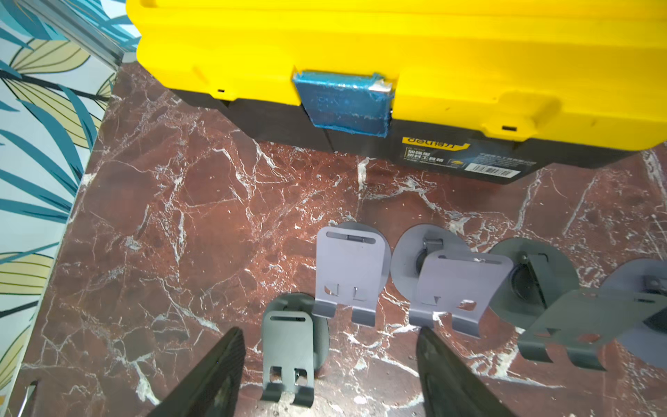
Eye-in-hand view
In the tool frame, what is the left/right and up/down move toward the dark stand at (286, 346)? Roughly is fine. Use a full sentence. To center the dark stand at (286, 346) on the tool axis, the gripper moves 46 millimetres left and 155 millimetres down.
